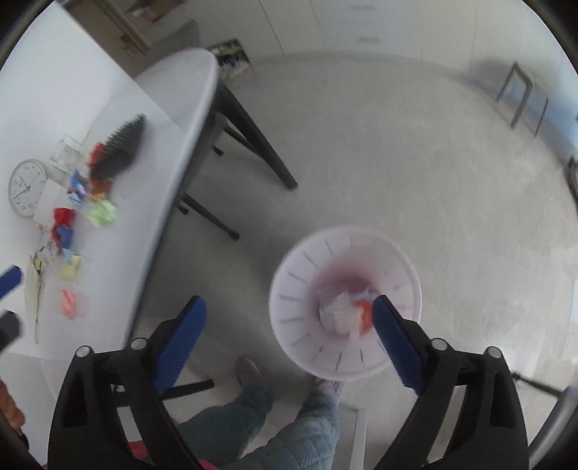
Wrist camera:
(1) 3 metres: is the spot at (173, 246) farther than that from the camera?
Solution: no
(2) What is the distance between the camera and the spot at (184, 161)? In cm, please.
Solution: 22.5
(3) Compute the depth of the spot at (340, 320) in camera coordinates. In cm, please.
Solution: 52.1
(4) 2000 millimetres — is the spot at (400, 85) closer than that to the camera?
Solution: yes
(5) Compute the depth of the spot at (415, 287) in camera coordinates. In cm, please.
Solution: 30.7
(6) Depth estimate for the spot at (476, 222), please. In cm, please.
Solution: 72.8
